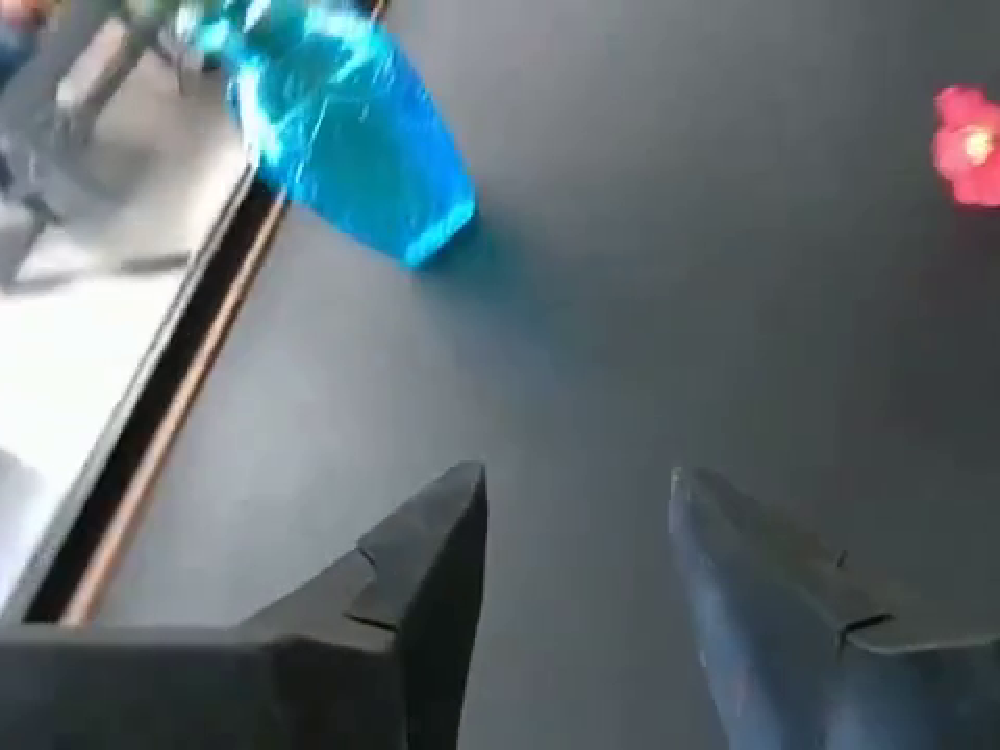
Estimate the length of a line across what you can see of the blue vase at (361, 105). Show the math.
Physical span ≈ 7.0 cm
Edge pixels: (259, 160), (419, 75)
Span in the image = √((419 - 259)² + (160 - 75)²) = 181 px
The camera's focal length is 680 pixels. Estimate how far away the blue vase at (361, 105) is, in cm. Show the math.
Distance from the camera = focal length × physical span / span in the image = 680 × 7.0 / 181 = 26.3 cm
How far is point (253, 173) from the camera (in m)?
0.416
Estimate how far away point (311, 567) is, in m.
0.258
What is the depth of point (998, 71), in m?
0.220
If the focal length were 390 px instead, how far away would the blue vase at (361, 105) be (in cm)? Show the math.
Distance from the camera = focal length × physical span / span in the image = 390 × 7.0 / 181 = 15.1 cm
